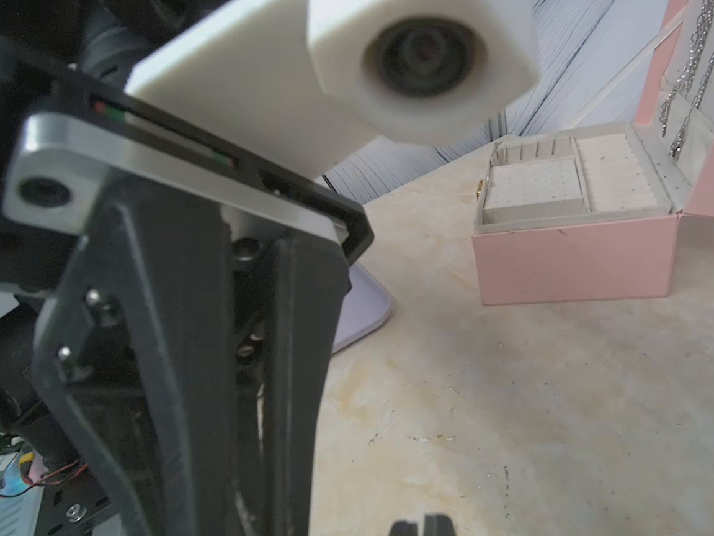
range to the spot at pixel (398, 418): 0.329 meters
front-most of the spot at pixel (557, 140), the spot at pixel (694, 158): the spot at pixel (694, 158)
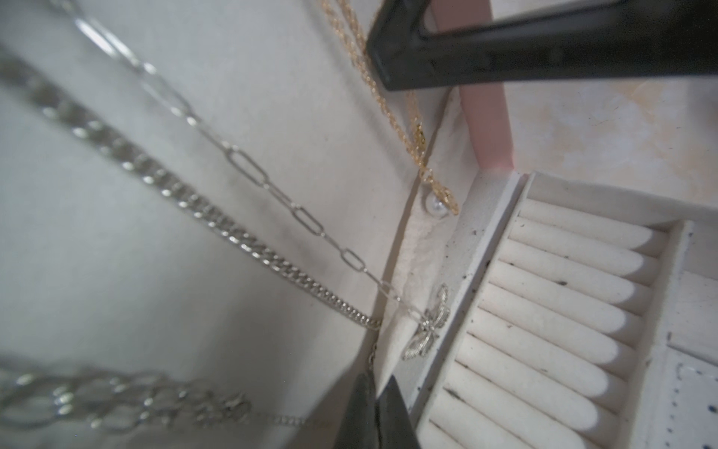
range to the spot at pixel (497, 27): 0.060 meters
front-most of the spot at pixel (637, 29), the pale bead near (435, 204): the spot at pixel (637, 29)
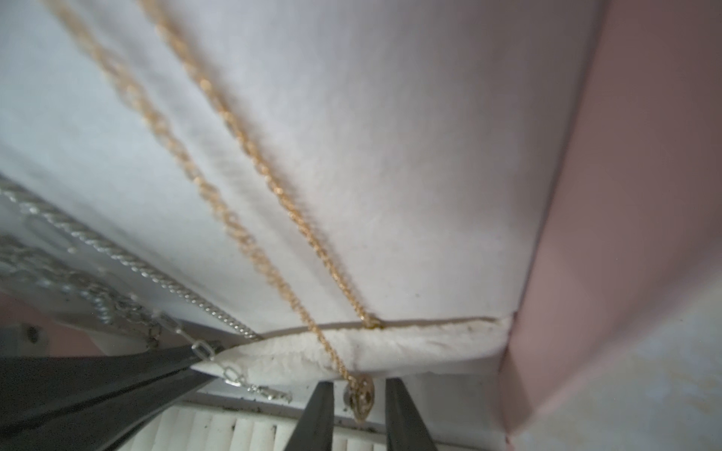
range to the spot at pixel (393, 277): 0.067 meters
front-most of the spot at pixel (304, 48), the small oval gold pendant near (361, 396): the spot at pixel (304, 48)
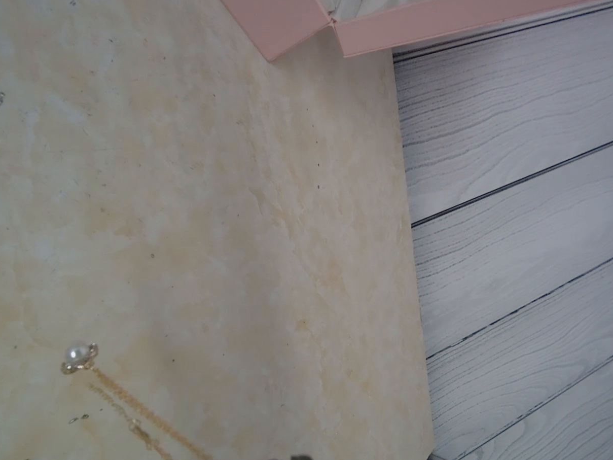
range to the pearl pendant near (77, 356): 0.207 meters
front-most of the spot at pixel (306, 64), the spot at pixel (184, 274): the spot at pixel (184, 274)
